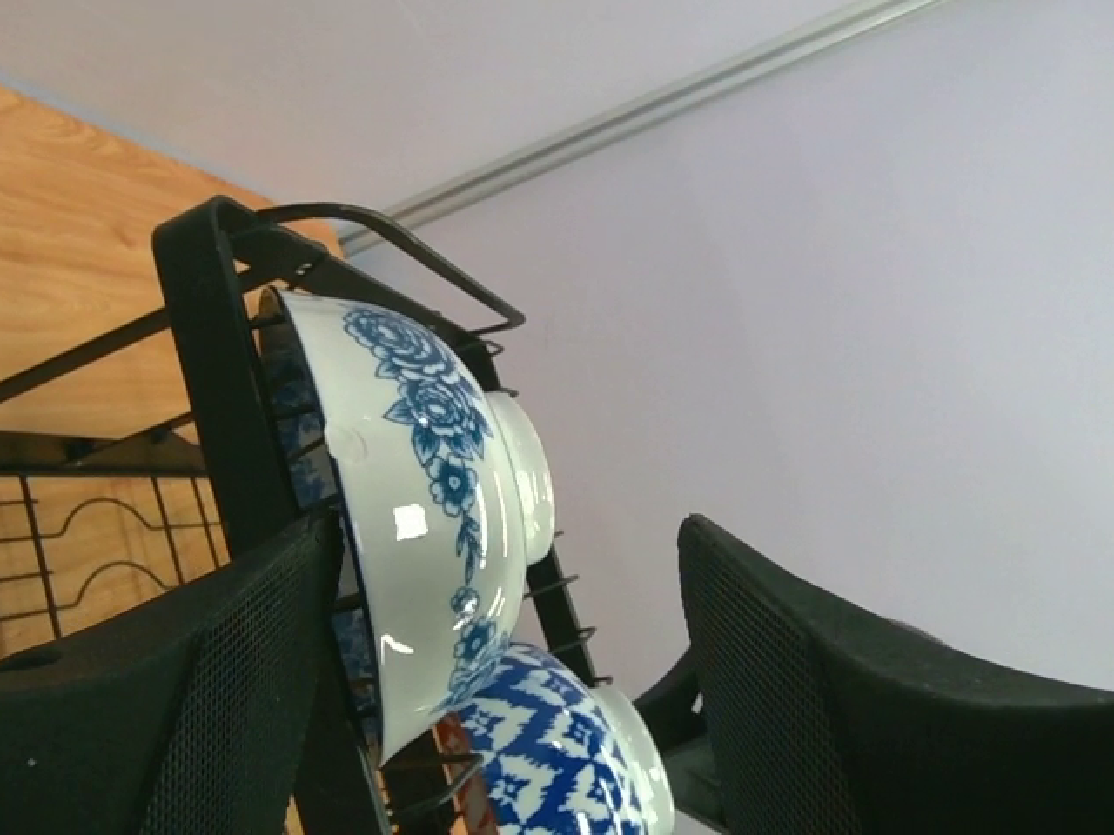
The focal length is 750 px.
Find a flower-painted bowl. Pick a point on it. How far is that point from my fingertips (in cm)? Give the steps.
Where the fingertips would meet: pixel (505, 518), depth ≈ 14.9 cm
Flower-painted bowl: pixel (401, 418), depth ≈ 14.8 cm
Forward = object depth - fingertip depth = 14.8 - 14.9 = -0.1 cm
Right of the fingertips ≈ -2.1 cm
Down from the fingertips ≈ -2.0 cm
Straight-line distance = √(forward² + right² + down²) = √((-0.1)² + (-2.1)² + (-2.0)²) = 2.9 cm
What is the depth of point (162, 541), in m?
0.460
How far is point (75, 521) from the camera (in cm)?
40.3
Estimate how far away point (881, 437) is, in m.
0.841
